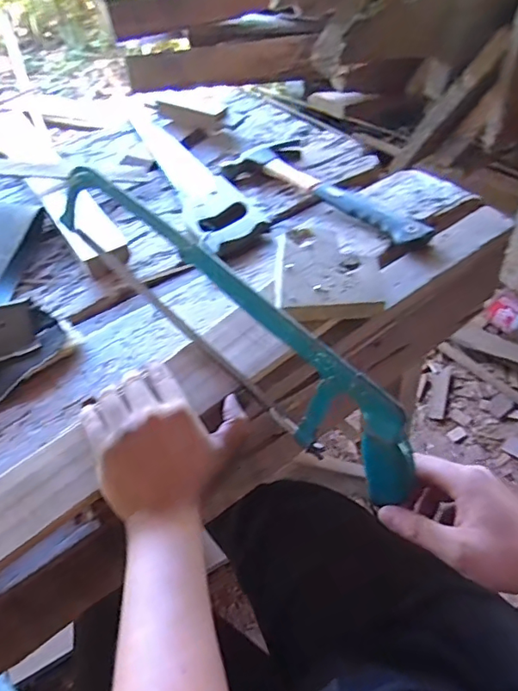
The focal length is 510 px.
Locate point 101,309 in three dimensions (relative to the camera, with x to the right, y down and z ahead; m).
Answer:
(-0.187, -0.043, 0.602)

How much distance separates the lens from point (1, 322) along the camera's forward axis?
526 mm

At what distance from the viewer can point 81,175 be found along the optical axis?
50.1 centimetres

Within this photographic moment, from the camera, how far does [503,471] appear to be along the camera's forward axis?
117.8 centimetres

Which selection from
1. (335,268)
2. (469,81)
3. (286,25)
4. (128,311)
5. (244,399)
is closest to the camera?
(244,399)

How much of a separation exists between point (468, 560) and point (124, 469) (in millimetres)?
262

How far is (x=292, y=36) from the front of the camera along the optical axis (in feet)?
5.644

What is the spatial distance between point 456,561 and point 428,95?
1.289 m

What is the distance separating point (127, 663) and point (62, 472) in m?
0.162

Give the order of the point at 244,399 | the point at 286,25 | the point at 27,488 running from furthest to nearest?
the point at 286,25
the point at 244,399
the point at 27,488

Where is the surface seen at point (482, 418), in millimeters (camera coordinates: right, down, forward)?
(557, 183, 1267)

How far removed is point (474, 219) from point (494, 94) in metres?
0.721

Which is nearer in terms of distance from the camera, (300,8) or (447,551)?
(447,551)

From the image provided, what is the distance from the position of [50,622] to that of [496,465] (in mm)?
1068

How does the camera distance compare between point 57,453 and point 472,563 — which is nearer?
point 472,563

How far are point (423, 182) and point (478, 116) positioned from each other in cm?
71.3

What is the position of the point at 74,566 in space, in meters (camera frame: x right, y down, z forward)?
(-0.162, 0.194, 0.442)

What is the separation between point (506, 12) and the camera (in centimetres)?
107.4

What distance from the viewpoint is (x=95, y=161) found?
0.840 meters

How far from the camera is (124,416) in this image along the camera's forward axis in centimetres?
41.6

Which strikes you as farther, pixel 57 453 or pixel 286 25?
pixel 286 25

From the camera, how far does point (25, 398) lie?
0.507 metres

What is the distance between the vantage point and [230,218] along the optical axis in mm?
669
